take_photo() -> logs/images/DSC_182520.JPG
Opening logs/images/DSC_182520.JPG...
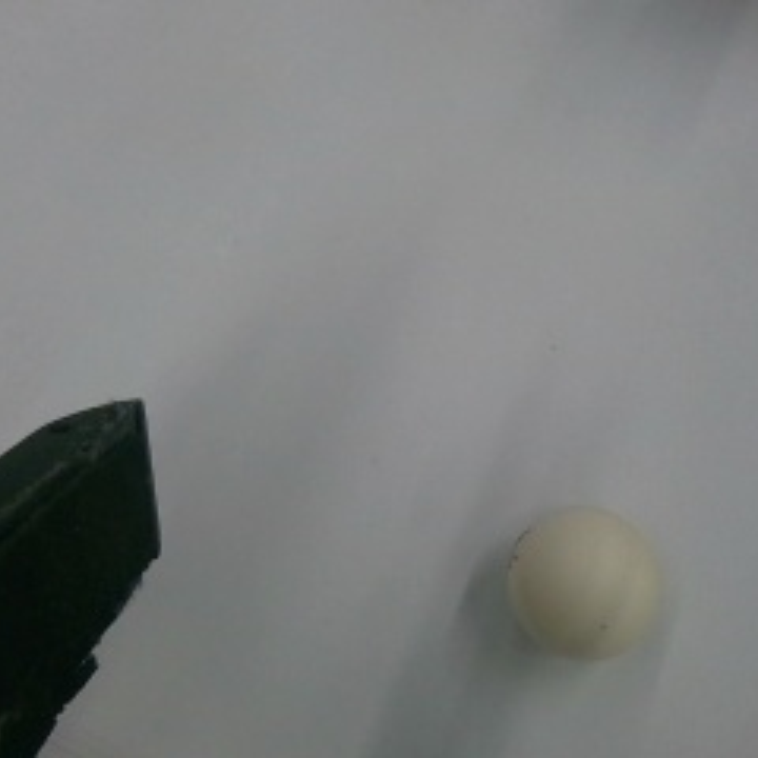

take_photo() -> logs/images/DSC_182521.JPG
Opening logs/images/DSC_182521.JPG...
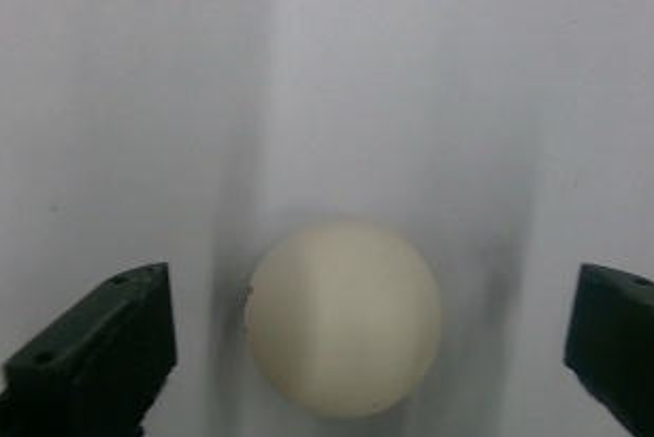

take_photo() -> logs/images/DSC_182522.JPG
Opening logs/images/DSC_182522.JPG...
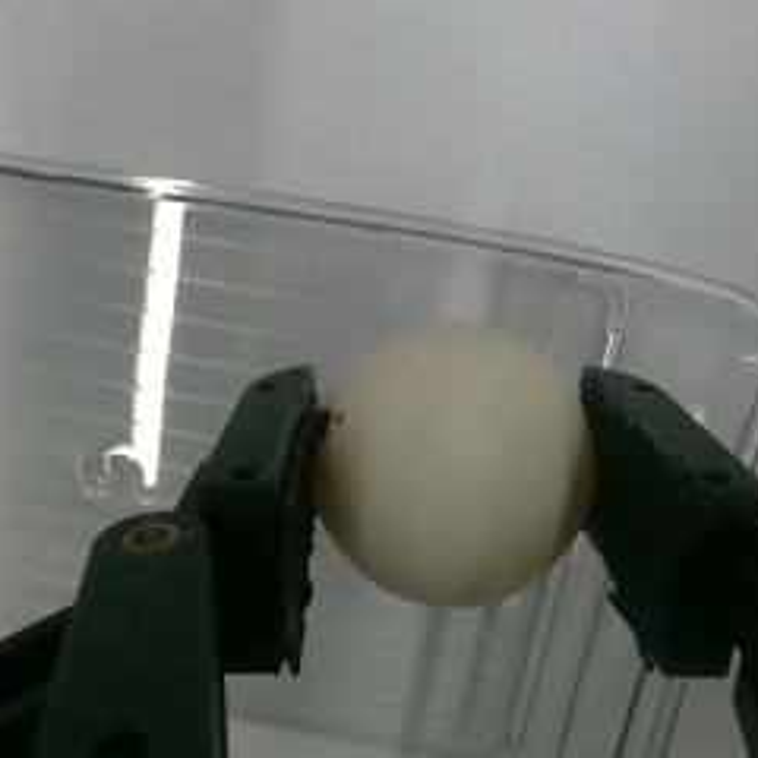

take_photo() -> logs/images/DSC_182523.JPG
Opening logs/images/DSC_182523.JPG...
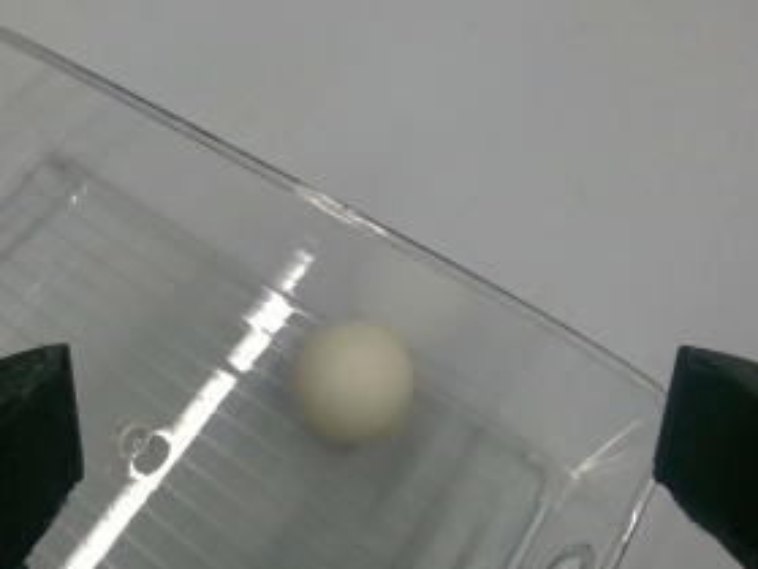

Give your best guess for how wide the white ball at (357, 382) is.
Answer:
41 mm
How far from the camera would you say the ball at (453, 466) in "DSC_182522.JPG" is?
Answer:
75 mm
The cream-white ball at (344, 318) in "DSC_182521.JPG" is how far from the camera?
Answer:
83 mm
